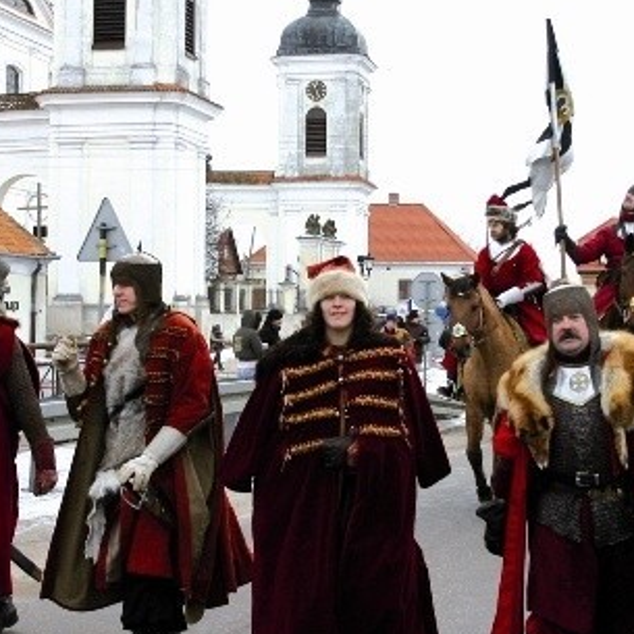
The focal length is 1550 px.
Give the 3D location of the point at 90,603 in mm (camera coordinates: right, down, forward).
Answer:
(-987, 1249, 6739)

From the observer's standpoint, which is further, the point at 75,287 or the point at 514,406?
the point at 75,287

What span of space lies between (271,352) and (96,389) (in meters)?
1.04

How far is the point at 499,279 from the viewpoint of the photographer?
1246 cm

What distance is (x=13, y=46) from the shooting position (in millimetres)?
55279

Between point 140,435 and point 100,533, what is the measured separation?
45 centimetres

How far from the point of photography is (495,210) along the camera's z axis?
1230 centimetres

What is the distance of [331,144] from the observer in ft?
247

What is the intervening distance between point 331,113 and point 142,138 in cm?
3188

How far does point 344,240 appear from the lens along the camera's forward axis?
72.6m

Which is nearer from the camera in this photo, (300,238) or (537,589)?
(537,589)

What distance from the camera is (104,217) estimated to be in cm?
1746

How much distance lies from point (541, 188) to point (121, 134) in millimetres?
33565

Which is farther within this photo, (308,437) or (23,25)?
(23,25)

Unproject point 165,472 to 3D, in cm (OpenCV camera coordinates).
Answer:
(-66, 67, 668)

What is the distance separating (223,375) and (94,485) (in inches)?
1230

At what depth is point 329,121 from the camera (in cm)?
7593

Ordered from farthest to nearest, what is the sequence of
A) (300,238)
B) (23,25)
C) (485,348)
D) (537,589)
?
1. (300,238)
2. (23,25)
3. (485,348)
4. (537,589)

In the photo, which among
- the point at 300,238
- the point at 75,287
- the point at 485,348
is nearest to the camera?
the point at 485,348

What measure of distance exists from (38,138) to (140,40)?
173 inches

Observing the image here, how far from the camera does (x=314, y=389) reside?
20.0 feet

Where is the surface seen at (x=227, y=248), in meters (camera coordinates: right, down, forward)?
(-4.24, -3.26, 73.29)

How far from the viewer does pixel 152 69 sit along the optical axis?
4535 centimetres
